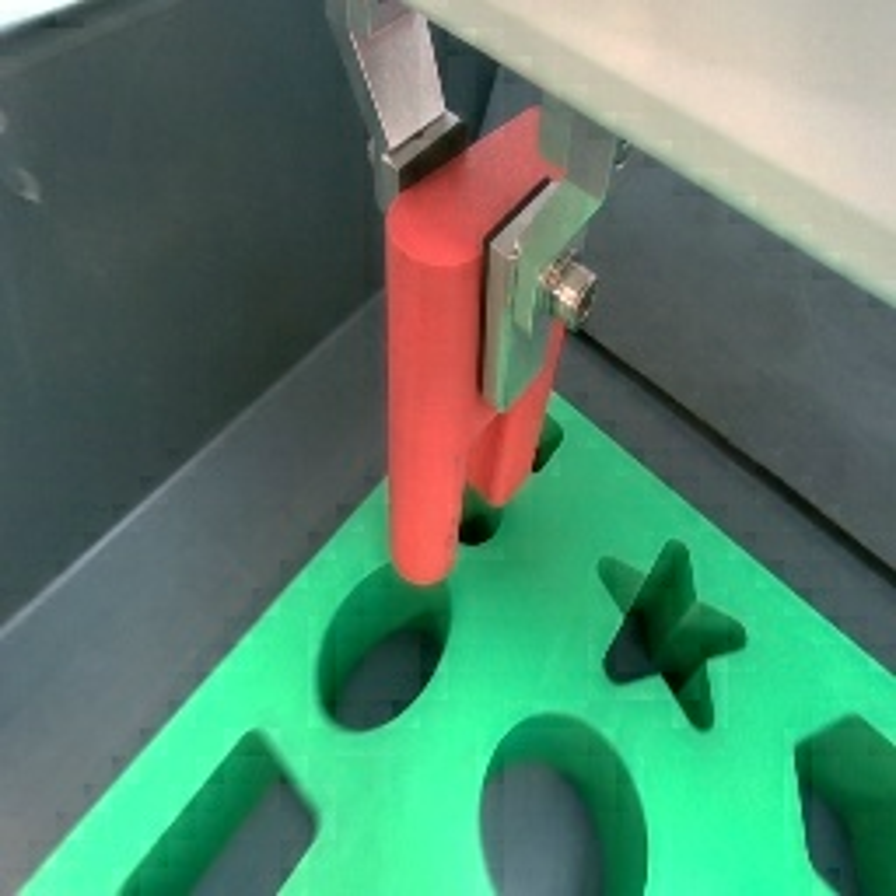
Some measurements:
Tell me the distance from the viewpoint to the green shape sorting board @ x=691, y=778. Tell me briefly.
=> Along the camera's viewing axis, the green shape sorting board @ x=691, y=778 is 17.7 cm out.
